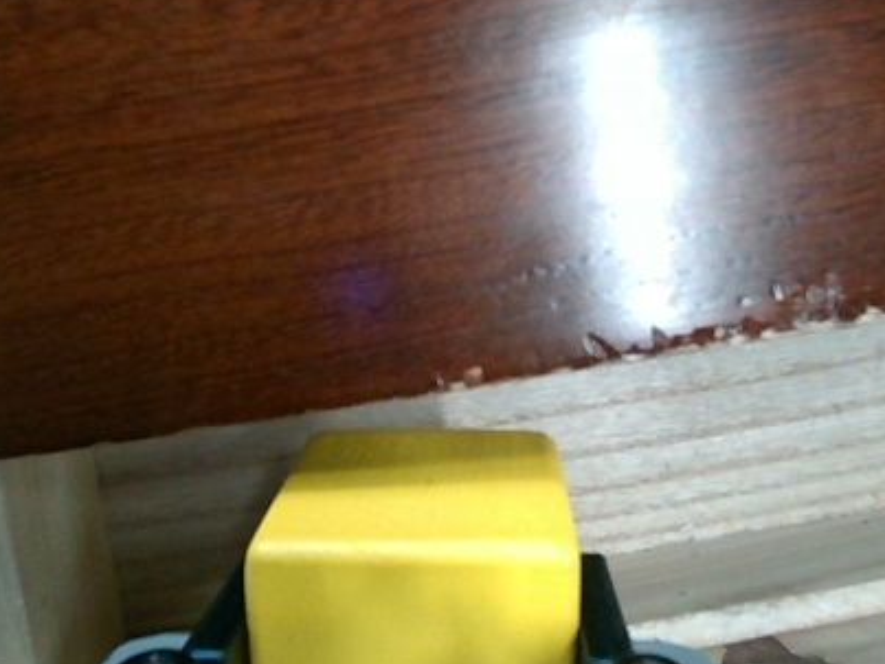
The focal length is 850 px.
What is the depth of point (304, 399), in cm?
14.1
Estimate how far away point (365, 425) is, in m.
0.215
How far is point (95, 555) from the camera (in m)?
0.216
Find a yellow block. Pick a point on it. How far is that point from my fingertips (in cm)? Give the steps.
Where the fingertips would meet: at (430, 599), depth ≈ 16.4 cm
Yellow block: at (416, 555), depth ≈ 13.0 cm
Forward = object depth − fingertip depth = 13.0 − 16.4 = -3.4 cm
Right of the fingertips ≈ 0.0 cm
Down from the fingertips ≈ -1.9 cm
Total distance = √(forward² + right² + down²) = √((-3.4)² + 0.0² + (-1.9)²) = 3.9 cm
